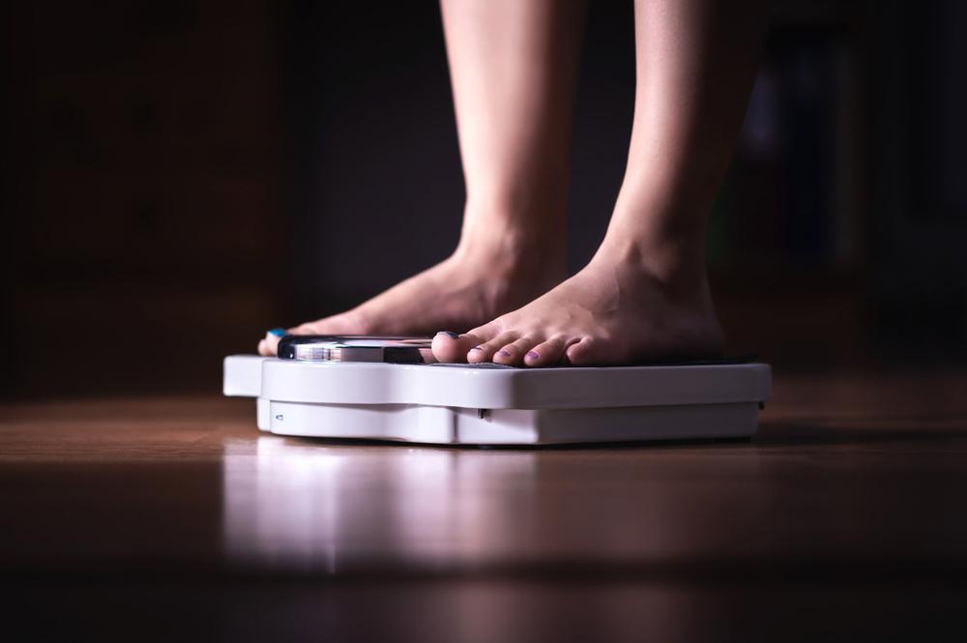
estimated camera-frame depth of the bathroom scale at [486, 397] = 131 centimeters
